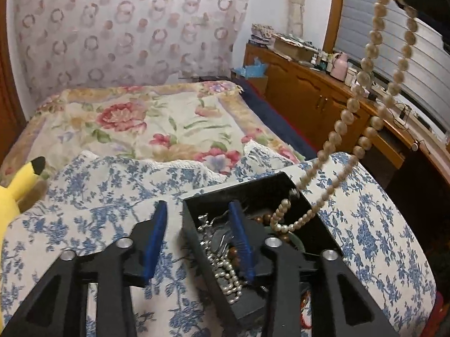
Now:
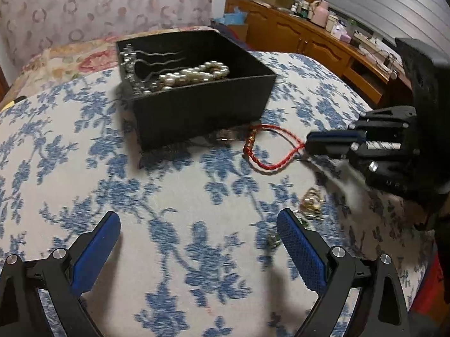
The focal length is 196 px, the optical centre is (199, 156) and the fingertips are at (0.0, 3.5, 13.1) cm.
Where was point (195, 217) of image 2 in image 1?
out of view
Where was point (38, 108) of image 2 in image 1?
[83, 243]
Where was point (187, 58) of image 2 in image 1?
[252, 205]
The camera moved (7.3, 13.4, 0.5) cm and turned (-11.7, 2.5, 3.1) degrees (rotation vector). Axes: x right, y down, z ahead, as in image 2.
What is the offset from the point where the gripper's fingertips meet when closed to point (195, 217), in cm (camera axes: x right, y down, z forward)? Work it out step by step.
In image 1: out of view, so can't triangulate
Estimated depth: about 13.2 cm
Right of the camera = (x - centre x) * depth / focal length = (195 - 199) * 13.2 / 196 = -0.3 cm
Down from the camera = (y - centre y) * depth / focal length = (217 - 156) * 13.2 / 196 = 4.1 cm
From the fingertips = (right, down, depth) - fingertips = (-0.3, 4.1, 13.2) - (0.0, 3.5, 13.1) = (-0.3, 0.6, 0.1) cm
If I closed now, would that point be between the fingertips? yes
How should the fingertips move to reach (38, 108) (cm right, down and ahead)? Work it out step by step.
In image 1: (83, 243)
Lens distortion: too large to triangulate
Estimated depth: about 18.9 cm
Right of the camera: about -21.2 cm
Down from the camera: about -6.4 cm
From the fingertips = (right, down, depth) - fingertips = (-21.2, -6.4, 18.9) - (0.0, 3.5, 13.1) = (-21.2, -9.9, 5.8) cm
If I closed now, would that point be between the fingertips? no
